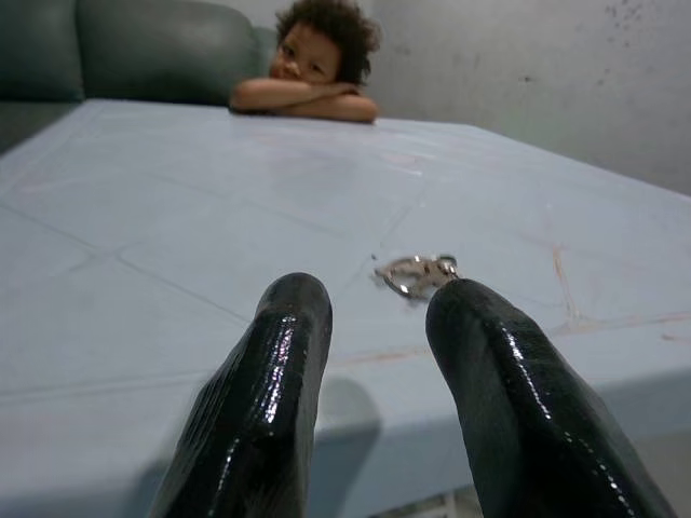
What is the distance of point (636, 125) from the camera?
2.855 feet

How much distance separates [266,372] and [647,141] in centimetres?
102.3

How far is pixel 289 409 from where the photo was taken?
0.060 m

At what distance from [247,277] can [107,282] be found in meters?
0.060

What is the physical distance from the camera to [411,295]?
0.214 metres

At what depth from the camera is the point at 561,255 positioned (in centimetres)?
29.5

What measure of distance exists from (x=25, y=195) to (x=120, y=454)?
23.1cm

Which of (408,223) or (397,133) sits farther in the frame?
(397,133)

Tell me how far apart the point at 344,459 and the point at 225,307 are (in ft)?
0.261

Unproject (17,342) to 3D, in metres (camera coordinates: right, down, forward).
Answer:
(-0.112, 0.027, 0.147)

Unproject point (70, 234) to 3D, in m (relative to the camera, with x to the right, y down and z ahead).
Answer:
(-0.147, -0.015, 0.228)

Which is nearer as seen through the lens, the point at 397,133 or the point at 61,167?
the point at 61,167

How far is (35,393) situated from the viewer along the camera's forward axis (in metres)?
0.127

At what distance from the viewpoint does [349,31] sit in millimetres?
830

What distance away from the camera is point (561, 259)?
0.286 m

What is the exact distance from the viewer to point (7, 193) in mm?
274

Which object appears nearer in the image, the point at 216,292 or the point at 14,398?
the point at 14,398

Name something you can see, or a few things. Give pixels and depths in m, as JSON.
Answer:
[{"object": "keys", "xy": [418, 272], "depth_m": 0.237}]
